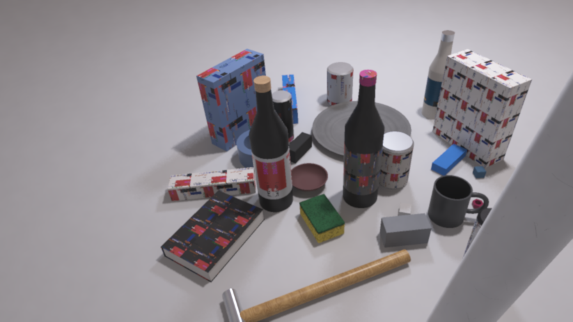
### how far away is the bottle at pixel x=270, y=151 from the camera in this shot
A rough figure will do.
0.78 m

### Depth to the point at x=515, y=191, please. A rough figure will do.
0.25 m

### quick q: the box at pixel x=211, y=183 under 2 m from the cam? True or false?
True

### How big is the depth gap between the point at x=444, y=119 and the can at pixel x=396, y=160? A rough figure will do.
0.15 m

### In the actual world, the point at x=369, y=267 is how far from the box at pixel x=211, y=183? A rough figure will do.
0.39 m

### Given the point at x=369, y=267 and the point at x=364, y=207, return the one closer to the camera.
The point at x=369, y=267

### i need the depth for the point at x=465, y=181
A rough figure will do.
0.81 m

